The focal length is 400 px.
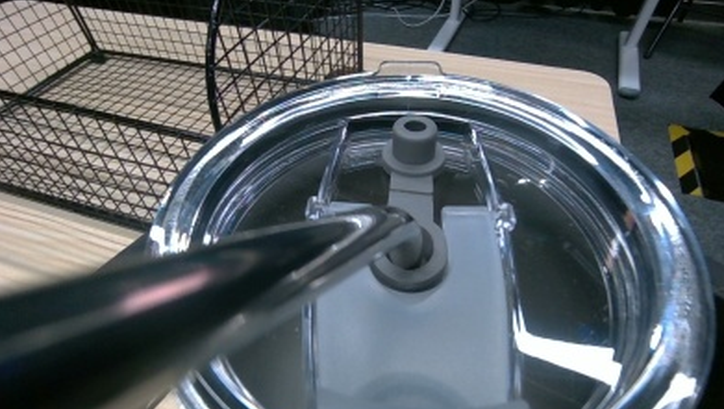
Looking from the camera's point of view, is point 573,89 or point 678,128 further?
point 678,128

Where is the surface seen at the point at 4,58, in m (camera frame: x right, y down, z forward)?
(-0.408, -0.167, 0.456)

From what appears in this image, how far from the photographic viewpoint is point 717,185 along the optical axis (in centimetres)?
117.2

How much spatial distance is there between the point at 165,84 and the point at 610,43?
1933 millimetres

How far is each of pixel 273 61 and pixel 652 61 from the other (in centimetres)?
183.1

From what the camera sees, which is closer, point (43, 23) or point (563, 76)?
point (563, 76)

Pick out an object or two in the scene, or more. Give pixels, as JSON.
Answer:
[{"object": "metal straw", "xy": [200, 280]}, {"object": "clear lid", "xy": [432, 261]}]

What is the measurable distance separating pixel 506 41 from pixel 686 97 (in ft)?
2.318

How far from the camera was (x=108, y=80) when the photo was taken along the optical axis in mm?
419

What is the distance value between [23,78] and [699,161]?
1.625 m

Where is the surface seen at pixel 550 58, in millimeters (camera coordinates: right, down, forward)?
(782, -606, 1662)

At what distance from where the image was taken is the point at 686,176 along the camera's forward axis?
1204mm

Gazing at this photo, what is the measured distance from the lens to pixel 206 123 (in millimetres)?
363

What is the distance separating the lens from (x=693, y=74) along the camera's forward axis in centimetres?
158.1

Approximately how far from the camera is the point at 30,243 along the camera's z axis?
10.74 inches

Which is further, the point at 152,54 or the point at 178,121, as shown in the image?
the point at 152,54

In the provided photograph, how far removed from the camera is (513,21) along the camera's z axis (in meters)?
1.902

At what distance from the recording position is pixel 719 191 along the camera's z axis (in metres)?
1.158
